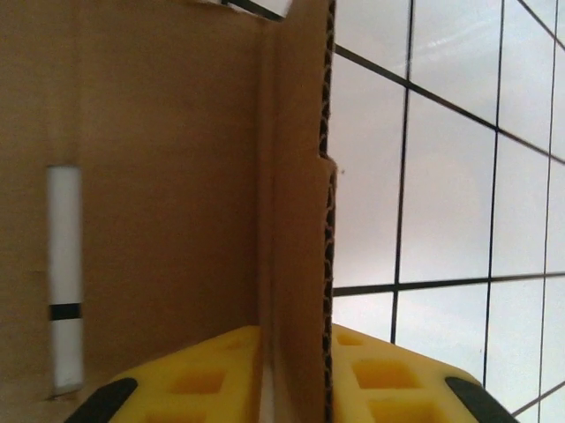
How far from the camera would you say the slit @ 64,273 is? 8.8cm
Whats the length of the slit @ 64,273 5.8cm
